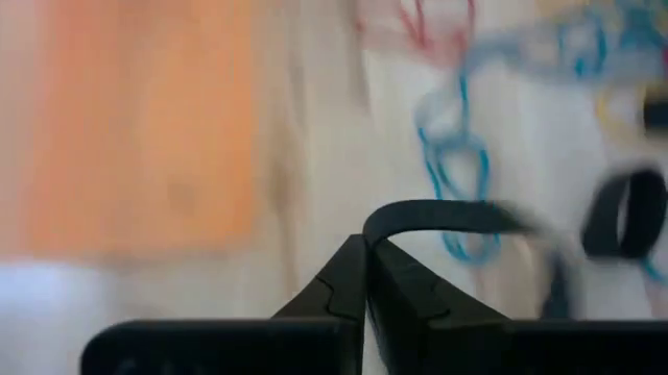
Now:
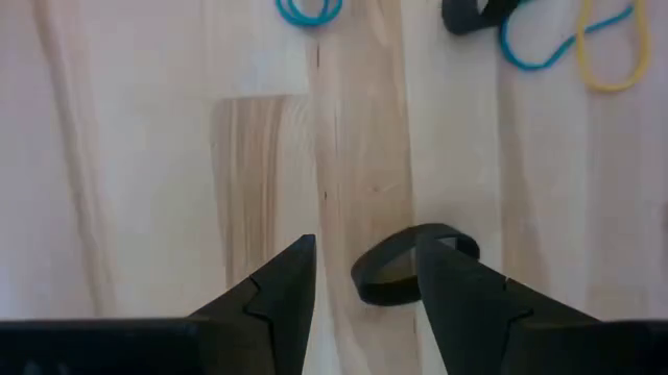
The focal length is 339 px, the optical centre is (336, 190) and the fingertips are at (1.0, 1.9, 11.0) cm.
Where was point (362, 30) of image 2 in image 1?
[515, 263]
